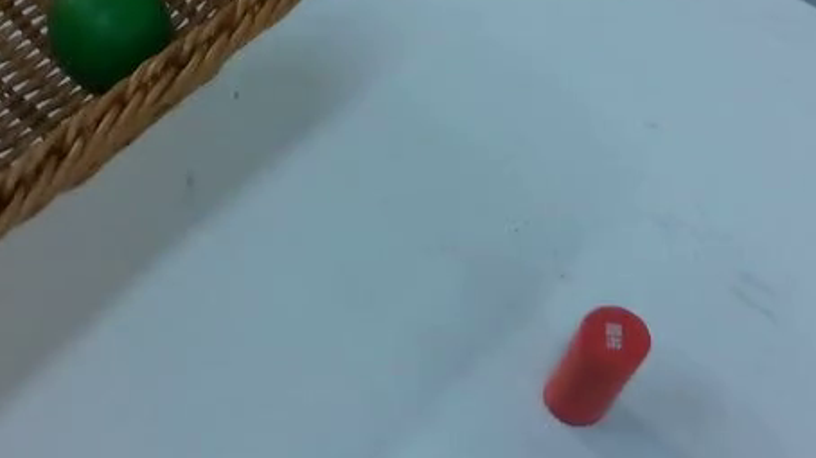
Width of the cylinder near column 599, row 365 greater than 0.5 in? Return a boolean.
true

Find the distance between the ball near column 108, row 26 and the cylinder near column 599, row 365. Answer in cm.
That's roughly 24.6 cm.

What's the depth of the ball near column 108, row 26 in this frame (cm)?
Around 45.7 cm.

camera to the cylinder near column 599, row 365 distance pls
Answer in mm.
About 447 mm from the camera.

